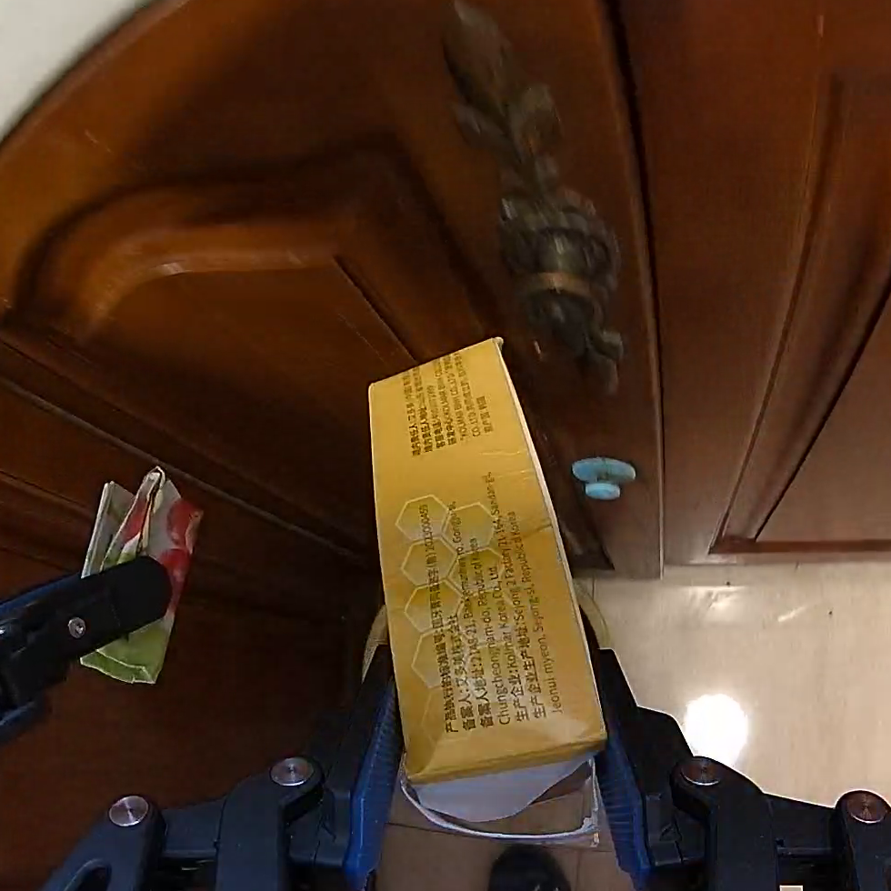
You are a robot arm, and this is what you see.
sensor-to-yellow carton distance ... 121 mm.
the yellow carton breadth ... 40 mm.
